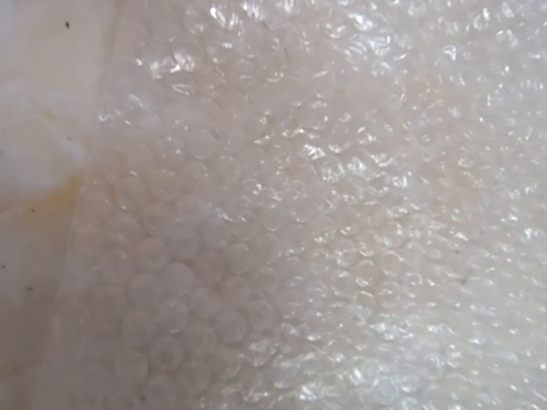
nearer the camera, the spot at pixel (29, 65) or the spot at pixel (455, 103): spot at pixel (29, 65)
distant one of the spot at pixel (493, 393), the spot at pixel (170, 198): spot at pixel (493, 393)
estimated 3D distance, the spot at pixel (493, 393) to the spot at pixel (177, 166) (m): 0.142
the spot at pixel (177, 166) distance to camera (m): 0.148
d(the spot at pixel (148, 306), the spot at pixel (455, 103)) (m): 0.146
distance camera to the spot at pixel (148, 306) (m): 0.135
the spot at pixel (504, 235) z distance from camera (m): 0.195
